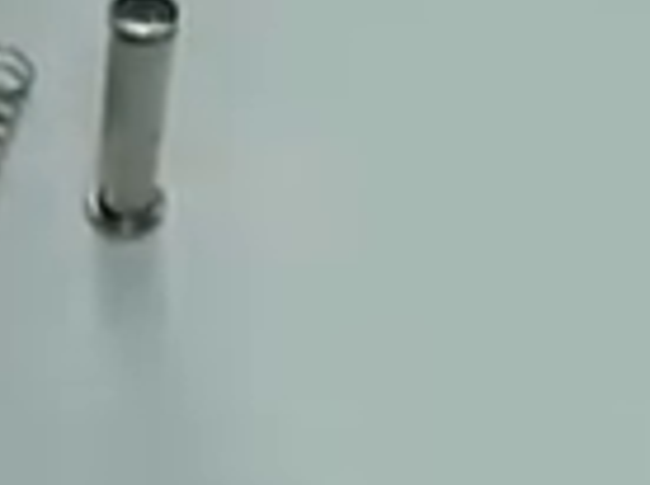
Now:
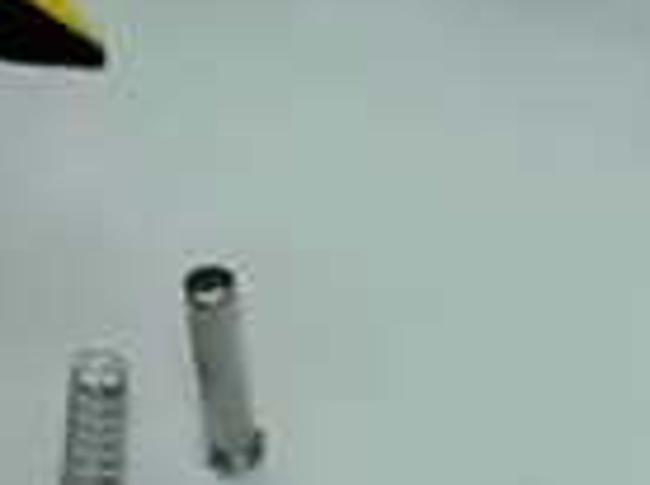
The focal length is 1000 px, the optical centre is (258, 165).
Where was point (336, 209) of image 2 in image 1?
out of view
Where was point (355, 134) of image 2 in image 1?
out of view
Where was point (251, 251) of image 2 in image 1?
out of view
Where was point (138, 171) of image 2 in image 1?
out of view
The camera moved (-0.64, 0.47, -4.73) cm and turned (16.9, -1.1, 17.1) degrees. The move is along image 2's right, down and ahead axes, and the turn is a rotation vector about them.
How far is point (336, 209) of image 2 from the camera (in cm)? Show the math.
Same point in image 1: out of view, so can't triangulate
Depth ≈ 33.7 cm
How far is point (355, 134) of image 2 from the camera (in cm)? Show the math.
Same point in image 1: out of view, so can't triangulate
Depth ≈ 37.7 cm
